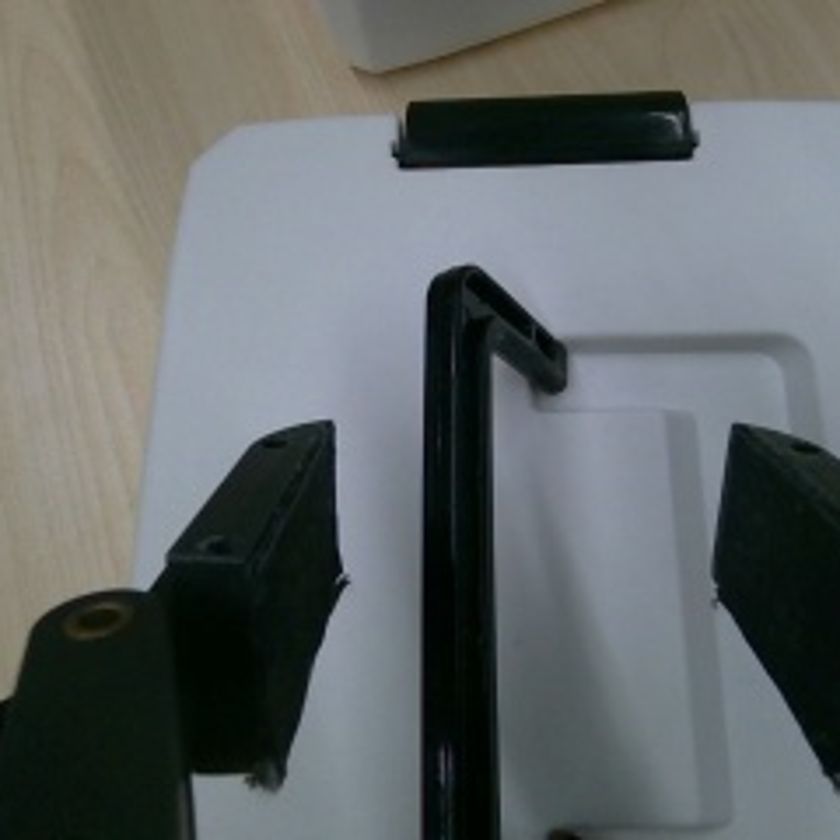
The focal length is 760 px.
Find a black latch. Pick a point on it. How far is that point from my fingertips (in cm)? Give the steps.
Where the fingertips would meet: pixel (513, 478), depth ≈ 11.2 cm
Black latch: pixel (544, 127), depth ≈ 17.8 cm
Forward = object depth − fingertip depth = 17.8 − 11.2 = 6.6 cm
Right of the fingertips ≈ 1.3 cm
Down from the fingertips ≈ -7.7 cm
Distance = √(forward² + right² + down²) = √(6.6² + 1.3² + (-7.7)²) = 10.2 cm
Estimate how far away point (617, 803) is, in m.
0.14
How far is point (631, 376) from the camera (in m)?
0.16
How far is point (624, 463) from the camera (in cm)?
15.7
